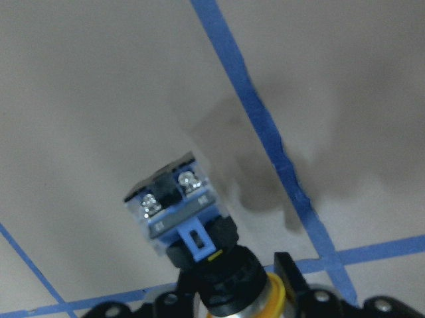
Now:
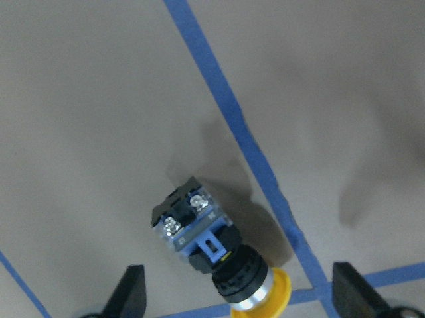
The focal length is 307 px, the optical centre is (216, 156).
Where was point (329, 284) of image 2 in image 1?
[336, 254]
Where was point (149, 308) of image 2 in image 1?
[147, 275]
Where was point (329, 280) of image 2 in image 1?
[337, 250]
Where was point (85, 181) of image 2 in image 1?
[78, 142]
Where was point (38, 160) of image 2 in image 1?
[27, 119]
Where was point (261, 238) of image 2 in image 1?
[265, 204]
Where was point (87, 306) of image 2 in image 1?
[85, 273]
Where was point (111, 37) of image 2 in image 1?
out of view
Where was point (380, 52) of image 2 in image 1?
out of view
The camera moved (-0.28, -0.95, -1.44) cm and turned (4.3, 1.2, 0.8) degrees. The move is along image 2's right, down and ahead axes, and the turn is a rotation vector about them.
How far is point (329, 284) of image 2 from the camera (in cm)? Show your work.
In image 1: (336, 254)
Lens distortion: small
With the camera's turn undone = (336, 254) rotated by (-4.3, -1.2, -0.8) degrees = (333, 277)
Parallax in y = 277 - 284 = -7 px, too small to triangulate
Estimated depth ≈ 17.2 cm
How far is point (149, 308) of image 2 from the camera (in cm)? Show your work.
In image 1: (147, 275)
Lens distortion: small
With the camera's turn undone = (147, 275) rotated by (-4.3, -1.2, -0.8) degrees = (140, 304)
Parallax in x = 140 - 149 = -9 px, too small to triangulate
Estimated depth ≈ 21.9 cm
